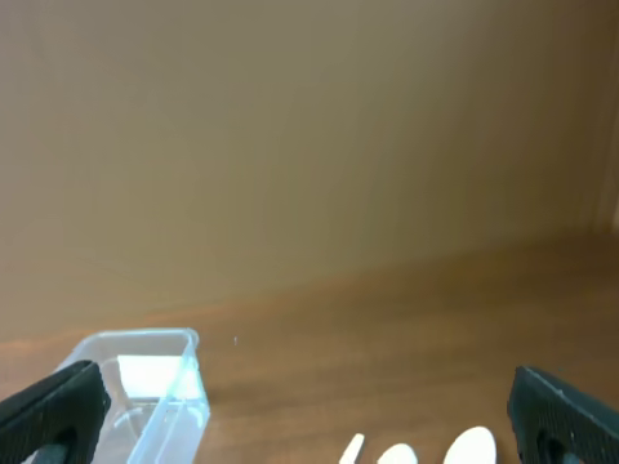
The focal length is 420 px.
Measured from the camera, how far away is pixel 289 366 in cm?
49.7

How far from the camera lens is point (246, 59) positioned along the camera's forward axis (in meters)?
0.514

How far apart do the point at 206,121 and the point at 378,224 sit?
0.948 feet

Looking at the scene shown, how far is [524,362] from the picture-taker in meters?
0.451

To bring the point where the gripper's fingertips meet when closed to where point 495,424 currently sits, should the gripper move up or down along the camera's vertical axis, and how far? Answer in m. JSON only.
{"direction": "down", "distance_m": 0.146}

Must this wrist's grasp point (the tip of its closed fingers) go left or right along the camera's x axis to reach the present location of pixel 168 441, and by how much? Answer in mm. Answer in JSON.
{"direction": "left", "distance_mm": 124}

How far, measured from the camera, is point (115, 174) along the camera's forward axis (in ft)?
1.812

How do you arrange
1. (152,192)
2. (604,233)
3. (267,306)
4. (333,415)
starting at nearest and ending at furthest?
1. (333,415)
2. (152,192)
3. (267,306)
4. (604,233)

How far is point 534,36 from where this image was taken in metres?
0.552

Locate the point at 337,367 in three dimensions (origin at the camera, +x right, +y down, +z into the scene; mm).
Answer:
(32, 157, 484)

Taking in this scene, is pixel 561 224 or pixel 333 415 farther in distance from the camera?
pixel 561 224

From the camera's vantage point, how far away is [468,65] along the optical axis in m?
0.556

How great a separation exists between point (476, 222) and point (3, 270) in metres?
0.705

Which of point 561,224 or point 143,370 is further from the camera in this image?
point 561,224

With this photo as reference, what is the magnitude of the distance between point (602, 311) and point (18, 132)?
0.751 metres

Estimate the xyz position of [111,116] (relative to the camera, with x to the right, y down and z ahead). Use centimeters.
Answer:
(-24.9, -14.5, 52.0)

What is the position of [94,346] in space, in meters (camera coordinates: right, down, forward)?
(-0.224, 0.119, 0.433)

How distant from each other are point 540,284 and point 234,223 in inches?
17.11

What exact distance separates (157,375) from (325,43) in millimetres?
438

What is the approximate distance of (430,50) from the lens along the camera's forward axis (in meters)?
0.542

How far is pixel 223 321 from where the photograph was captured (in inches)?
23.61

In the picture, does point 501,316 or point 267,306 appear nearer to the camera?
point 501,316

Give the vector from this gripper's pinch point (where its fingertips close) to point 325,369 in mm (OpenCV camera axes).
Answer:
(19, 125, 391)

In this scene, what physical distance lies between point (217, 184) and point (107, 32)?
0.724 ft

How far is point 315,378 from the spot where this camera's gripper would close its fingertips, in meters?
0.403

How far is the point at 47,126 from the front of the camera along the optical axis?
0.515 meters

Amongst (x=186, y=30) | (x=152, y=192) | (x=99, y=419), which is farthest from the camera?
(x=152, y=192)
